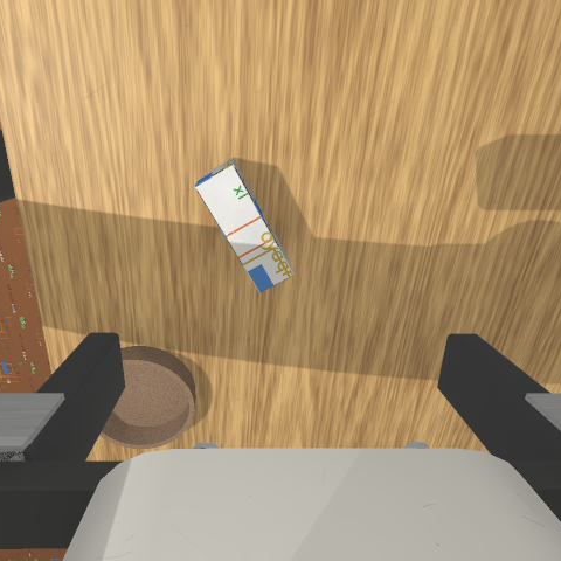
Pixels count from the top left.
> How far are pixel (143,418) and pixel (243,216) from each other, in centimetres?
22 cm
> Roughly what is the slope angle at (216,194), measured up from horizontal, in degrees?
0°
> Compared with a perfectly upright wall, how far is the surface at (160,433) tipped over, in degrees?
4°
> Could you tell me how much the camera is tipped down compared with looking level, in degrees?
66°
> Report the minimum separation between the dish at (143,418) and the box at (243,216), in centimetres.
10 cm
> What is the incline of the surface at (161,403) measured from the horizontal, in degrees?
0°
